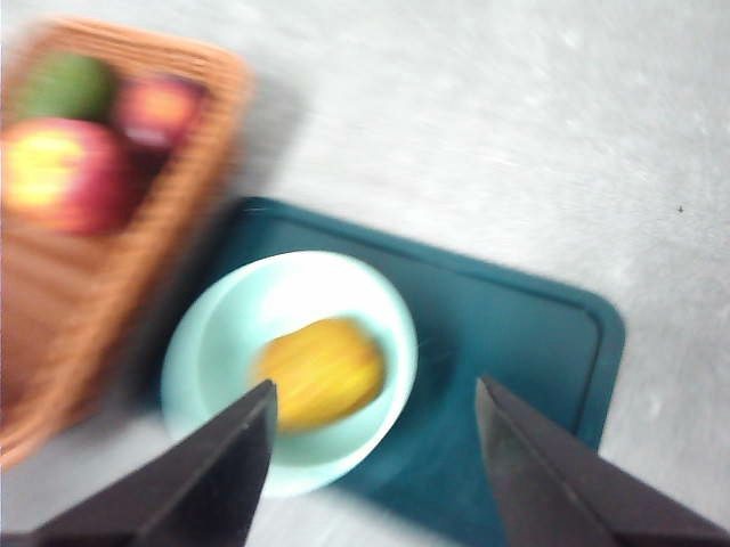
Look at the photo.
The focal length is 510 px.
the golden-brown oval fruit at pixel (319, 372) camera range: 10.2 inches
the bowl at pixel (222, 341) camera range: 11.2 inches
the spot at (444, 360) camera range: 11.8 inches
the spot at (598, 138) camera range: 13.6 inches
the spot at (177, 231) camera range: 13.2 inches
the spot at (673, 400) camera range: 10.9 inches
